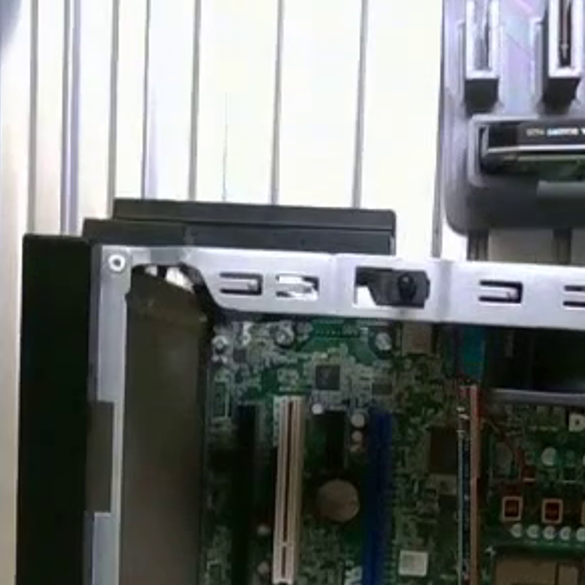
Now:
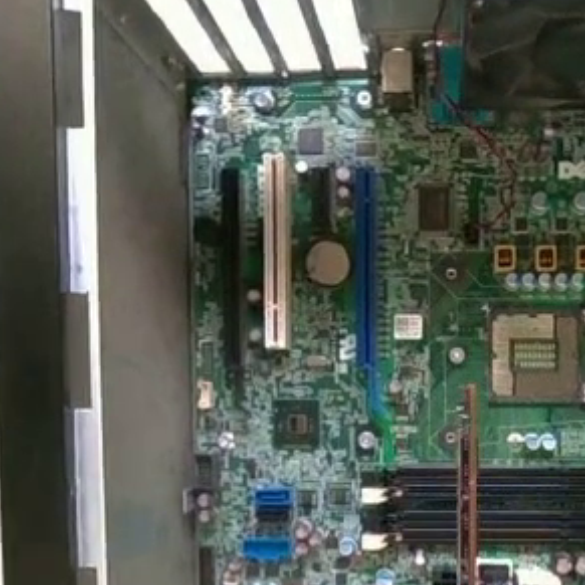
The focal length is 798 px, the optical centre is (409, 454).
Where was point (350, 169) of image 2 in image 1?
[365, 412]
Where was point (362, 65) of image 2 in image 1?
[384, 317]
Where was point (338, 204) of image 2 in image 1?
[351, 444]
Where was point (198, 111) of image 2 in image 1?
[218, 340]
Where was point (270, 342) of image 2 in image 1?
[277, 578]
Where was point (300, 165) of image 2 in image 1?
[316, 407]
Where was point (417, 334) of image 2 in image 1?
[421, 571]
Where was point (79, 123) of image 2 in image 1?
[107, 507]
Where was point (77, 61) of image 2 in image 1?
[108, 449]
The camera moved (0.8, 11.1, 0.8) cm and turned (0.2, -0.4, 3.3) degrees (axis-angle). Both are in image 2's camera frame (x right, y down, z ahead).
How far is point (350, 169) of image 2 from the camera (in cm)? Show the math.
Match in image 1: (365, 412)
Lens distortion: small
Corrected for the turn = (365, 412) rotated by (-0.2, 0.4, -3.3) degrees = (368, 417)
Disparity in y = 417 - 169 = 248 px
Pixels from centre = 417 - 454 = -37 px
Depth = (focal length * move down - pixels from centre * move ahead) / disparity = (798 * 11.1 - (-37) * 0.8) / 248 = (8857.8 - (-29.6)) / 248 = 8887.4 / 248 = 35.8 cm
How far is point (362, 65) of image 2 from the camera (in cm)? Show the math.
Match in image 1: (384, 317)
Lens distortion: small
Corrected for the turn = (384, 317) rotated by (-0.2, 0.4, -3.3) degrees = (382, 321)
Disparity in y = 321 - 65 = 256 px
Pixels from centre = 321 - 454 = -133 px
Depth = (focal length * move down - pixels from centre * move ahead) / disparity = (798 * 11.1 - (-133) * 0.8) / 256 = (8857.8 - (-106.4)) / 256 = 8964.2 / 256 = 35.0 cm
